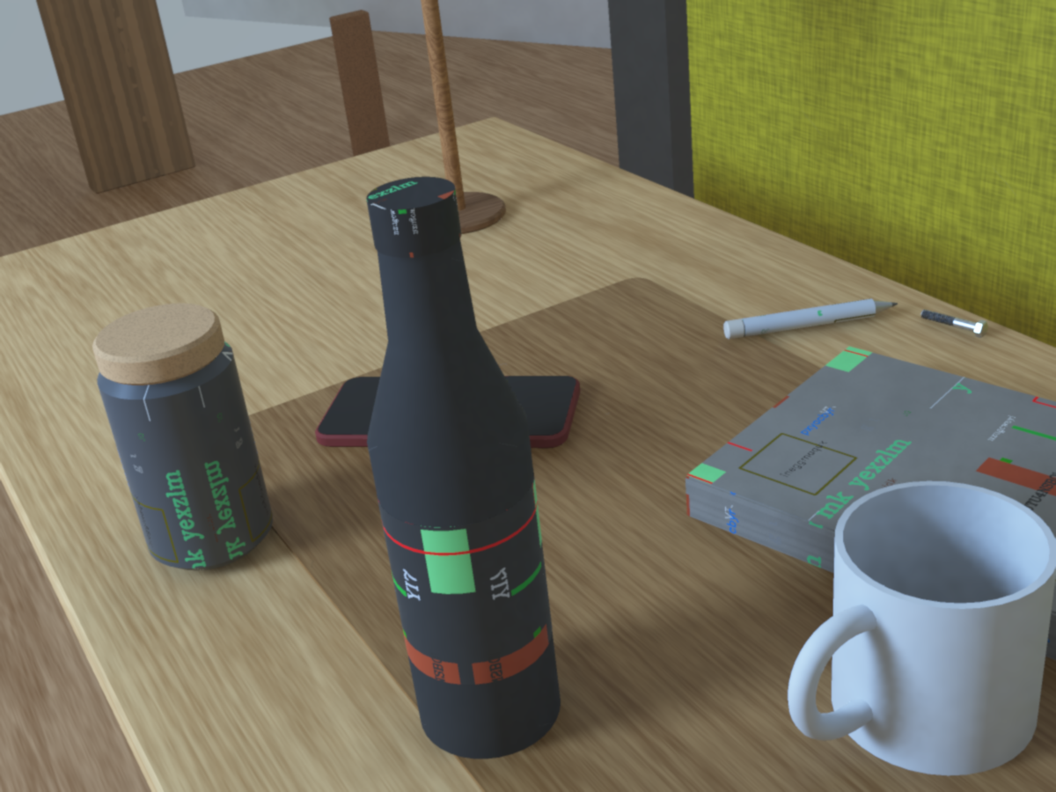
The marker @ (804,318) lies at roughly 80.2 centimetres from the camera.
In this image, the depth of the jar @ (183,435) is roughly 60.3 centimetres.
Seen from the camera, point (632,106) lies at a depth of 296.5 centimetres.
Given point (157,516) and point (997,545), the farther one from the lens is point (157,516).
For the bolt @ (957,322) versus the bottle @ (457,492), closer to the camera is the bottle.
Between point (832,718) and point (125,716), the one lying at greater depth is point (125,716).
